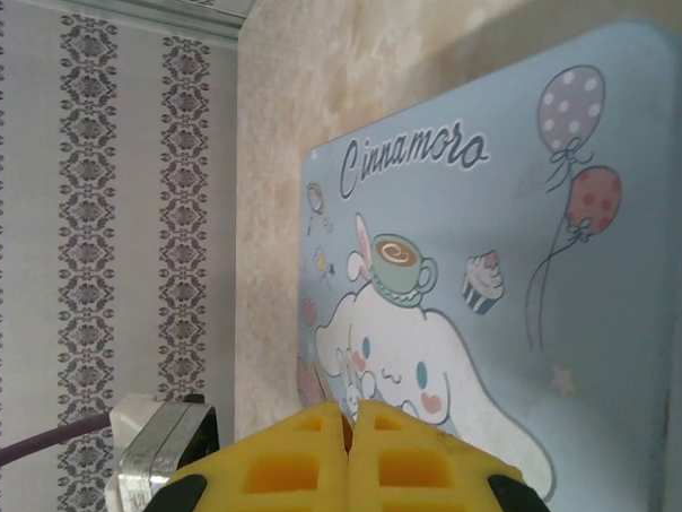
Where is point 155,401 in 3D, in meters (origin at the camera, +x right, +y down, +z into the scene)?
(-0.084, 0.066, 0.200)

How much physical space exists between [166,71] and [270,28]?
245 mm

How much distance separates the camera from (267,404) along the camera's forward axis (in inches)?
20.78

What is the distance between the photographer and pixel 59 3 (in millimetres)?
616

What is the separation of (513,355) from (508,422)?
16 mm

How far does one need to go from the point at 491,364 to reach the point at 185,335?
0.659 m

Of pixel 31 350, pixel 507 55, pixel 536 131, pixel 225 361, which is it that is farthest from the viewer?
pixel 225 361

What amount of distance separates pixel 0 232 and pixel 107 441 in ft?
1.077

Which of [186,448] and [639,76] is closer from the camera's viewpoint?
[639,76]

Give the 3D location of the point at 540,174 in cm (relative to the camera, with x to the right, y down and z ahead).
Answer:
(4.3, -1.8, 9.5)

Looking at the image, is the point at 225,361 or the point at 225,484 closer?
the point at 225,484

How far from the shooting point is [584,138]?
0.283ft

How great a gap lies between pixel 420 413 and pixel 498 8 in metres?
0.185

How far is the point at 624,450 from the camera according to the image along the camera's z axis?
0.259 feet

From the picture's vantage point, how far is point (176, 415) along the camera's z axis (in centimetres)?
19.0

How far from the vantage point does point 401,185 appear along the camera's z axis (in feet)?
0.471

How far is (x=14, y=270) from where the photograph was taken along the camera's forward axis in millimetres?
601

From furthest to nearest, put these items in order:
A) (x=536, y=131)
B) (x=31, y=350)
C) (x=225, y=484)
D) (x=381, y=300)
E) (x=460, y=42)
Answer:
(x=31, y=350)
(x=460, y=42)
(x=381, y=300)
(x=536, y=131)
(x=225, y=484)

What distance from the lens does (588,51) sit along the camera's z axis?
0.085 m

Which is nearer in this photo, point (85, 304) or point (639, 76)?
point (639, 76)

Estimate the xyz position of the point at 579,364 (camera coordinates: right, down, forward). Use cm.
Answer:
(4.8, 2.2, 8.7)

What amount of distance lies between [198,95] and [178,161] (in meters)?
0.110

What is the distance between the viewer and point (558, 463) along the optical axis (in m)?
0.092
